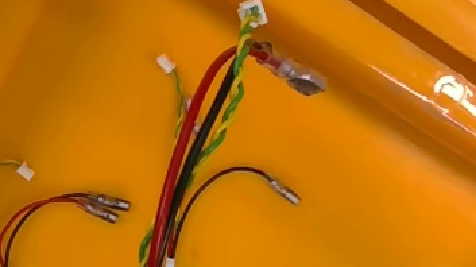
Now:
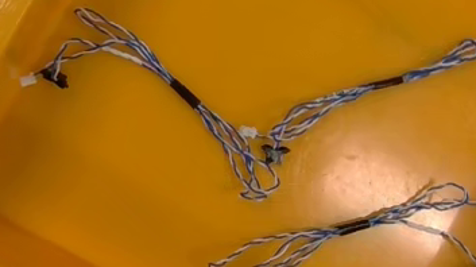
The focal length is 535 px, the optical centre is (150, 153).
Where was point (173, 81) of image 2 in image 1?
out of view
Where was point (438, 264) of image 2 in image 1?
out of view
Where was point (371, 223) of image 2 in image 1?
out of view
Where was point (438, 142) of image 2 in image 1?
out of view
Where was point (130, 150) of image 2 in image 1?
out of view
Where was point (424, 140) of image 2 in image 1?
out of view
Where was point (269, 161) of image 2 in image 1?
out of view
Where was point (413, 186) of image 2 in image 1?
out of view
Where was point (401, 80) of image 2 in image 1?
out of view
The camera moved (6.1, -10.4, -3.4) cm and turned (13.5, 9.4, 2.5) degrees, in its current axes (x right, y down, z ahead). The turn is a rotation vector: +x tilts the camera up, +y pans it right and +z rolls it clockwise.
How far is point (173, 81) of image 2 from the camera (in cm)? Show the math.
In image 1: out of view, so can't triangulate
Estimated depth ≈ 29.1 cm
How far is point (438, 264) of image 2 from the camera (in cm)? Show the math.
In image 1: out of view, so can't triangulate
Estimated depth ≈ 31.7 cm
